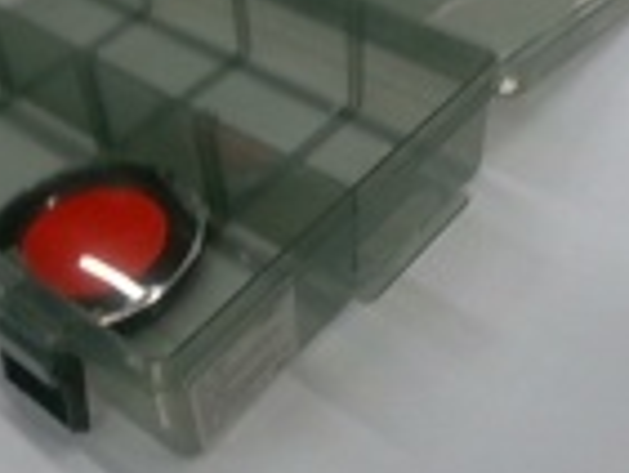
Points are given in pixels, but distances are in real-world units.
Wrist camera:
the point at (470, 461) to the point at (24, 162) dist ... 16.5 cm
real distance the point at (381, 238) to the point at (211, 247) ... 4.9 cm
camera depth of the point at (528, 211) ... 27.7 cm
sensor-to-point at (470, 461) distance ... 22.4 cm
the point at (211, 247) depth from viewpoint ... 27.0 cm
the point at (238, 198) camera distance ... 26.6 cm
